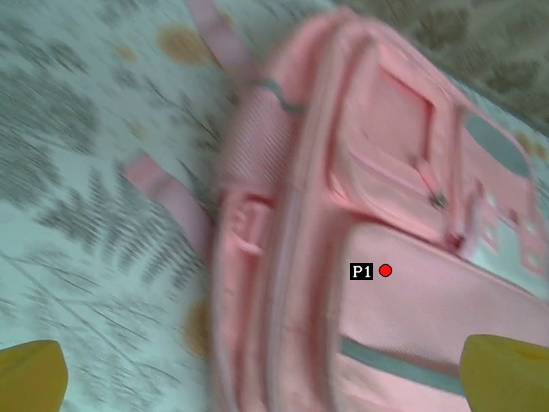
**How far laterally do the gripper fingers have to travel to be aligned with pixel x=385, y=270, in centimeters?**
right: 8.2 centimeters

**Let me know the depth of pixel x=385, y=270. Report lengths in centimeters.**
25.5 centimeters

